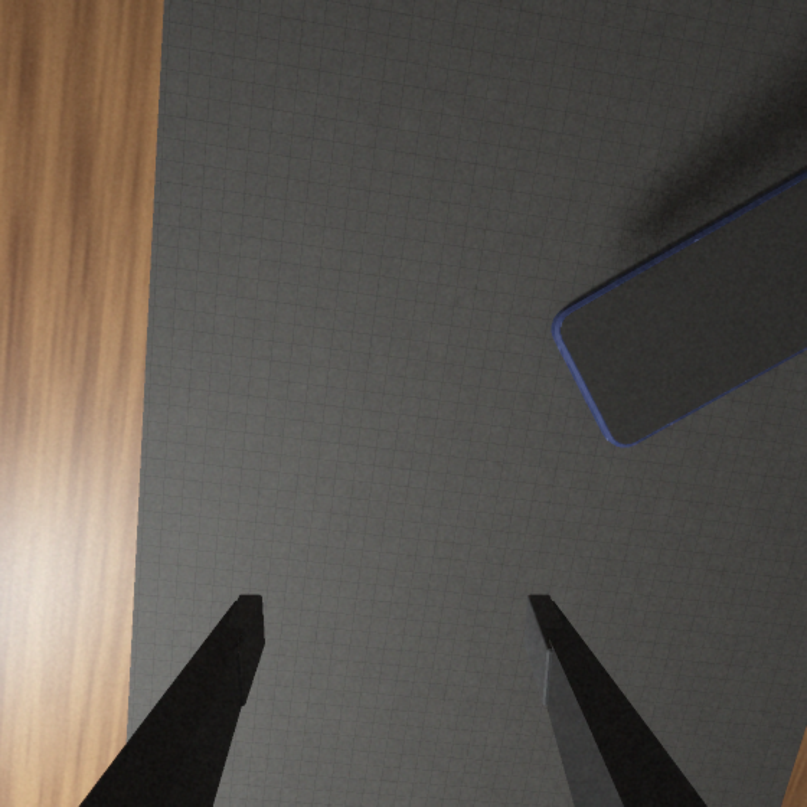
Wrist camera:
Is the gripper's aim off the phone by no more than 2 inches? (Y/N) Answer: N
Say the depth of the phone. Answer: 10.1 inches
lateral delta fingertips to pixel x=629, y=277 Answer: Right 3.8 inches
